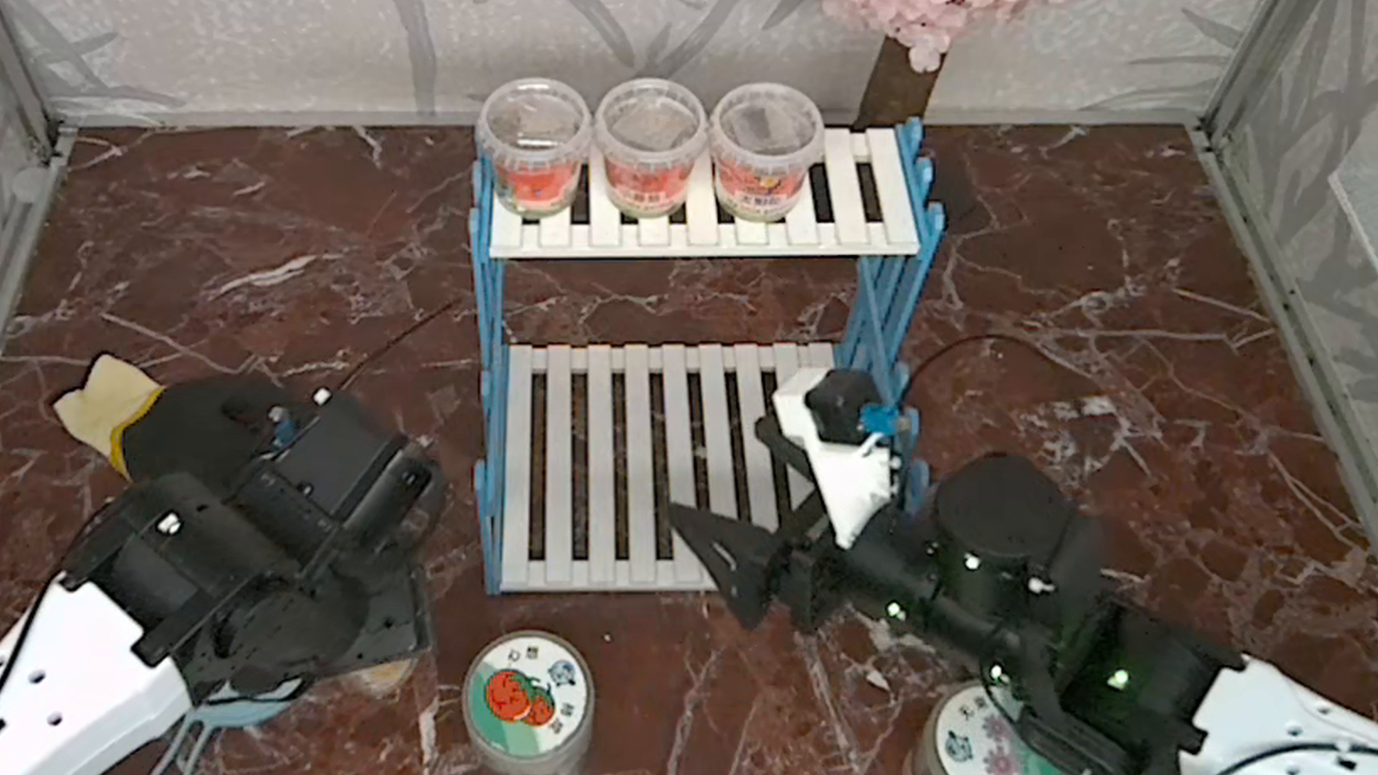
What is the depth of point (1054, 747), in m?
0.585
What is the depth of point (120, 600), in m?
0.490
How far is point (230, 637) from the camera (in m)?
0.496
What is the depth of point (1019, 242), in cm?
115.1
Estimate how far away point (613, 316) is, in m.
1.091
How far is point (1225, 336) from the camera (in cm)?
107.6
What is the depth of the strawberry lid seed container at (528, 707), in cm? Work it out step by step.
Opposite edges: (460, 707), (596, 707)
Real span ≈ 8.7 cm
Apparent span = 596 - 460 = 136 px
Focal length ≈ 1240 px
Distance from the camera = focal length · real span / apparent span = 1240 · 8.7 / 136 = 79.3 cm
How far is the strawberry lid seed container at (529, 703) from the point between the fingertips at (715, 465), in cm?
19.9
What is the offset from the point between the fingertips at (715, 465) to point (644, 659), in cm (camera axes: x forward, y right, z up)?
14.6, -3.5, -16.8
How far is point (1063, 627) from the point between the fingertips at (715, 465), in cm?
22.9
